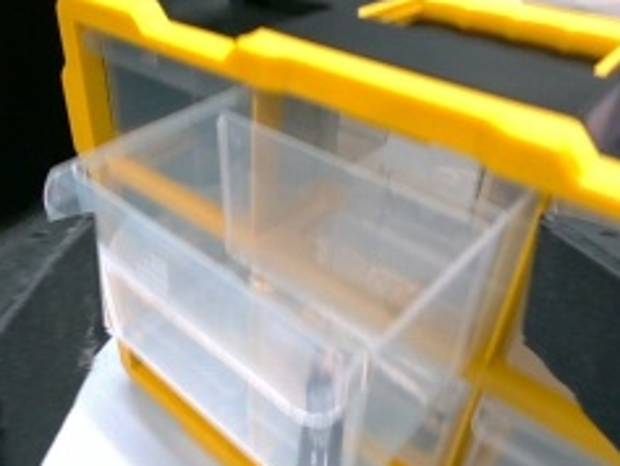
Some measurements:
nearest pick (the spot at [404, 299], the drawer at [289, 276]): spot at [404, 299]
the spot at [85, 56] camera distance (centimeters): 29.5
the spot at [414, 359] depth (from camera) (centimeters): 15.3
the spot at [310, 278] depth from viewpoint (centimeters): 23.7
sensor-to-spot at [383, 250] distance (centimeters): 20.2
range to the spot at [275, 6] (centimeters): 27.7
the spot at [383, 250] to the drawer at [289, 276] straight line (centimeters): 5.6
depth at the spot at [430, 441] (centimeters): 27.3
